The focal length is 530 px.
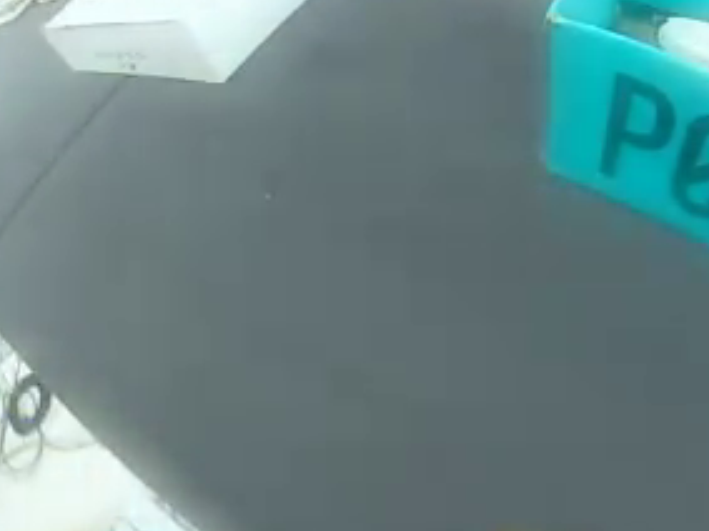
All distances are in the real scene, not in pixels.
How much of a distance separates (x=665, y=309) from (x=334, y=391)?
0.856 feet

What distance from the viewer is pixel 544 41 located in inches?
20.81

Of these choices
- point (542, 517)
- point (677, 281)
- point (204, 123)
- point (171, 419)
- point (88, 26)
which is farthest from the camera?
point (88, 26)

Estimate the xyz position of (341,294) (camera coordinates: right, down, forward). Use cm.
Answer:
(-1.0, 2.3, 41.9)

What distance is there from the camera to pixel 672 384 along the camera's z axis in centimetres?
32.3

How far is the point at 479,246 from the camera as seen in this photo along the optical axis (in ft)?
1.355

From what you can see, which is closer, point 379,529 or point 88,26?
point 379,529

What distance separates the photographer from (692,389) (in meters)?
0.317

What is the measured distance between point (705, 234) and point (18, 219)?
0.760 metres

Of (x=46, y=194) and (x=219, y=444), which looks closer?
(x=219, y=444)

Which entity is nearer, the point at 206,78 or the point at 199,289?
the point at 199,289

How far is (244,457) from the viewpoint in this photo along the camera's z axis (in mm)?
368

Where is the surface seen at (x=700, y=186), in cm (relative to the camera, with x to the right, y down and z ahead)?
(25.6, -7.1, 33.2)

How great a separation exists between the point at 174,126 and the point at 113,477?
1014 millimetres

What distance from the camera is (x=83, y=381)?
439mm

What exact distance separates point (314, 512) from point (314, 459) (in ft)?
0.125

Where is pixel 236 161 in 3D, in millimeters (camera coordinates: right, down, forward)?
(-118, -109, 528)

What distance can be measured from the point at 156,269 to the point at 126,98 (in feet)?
1.059

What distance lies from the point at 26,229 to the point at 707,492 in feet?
2.477

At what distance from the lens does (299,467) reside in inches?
13.98

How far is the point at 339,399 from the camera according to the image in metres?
0.374

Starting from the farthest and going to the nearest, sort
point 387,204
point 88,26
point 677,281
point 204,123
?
point 88,26 > point 204,123 > point 387,204 > point 677,281

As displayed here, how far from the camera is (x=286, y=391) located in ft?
1.268
